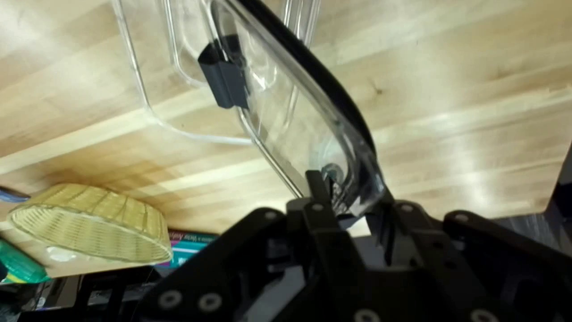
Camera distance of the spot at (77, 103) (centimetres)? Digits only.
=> 35.3
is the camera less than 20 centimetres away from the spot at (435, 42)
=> no
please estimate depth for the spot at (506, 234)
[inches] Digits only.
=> 4.4
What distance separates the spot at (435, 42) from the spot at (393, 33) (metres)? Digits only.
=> 0.039
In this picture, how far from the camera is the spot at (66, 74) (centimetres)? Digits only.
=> 32.2
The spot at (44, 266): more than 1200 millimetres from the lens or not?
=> no
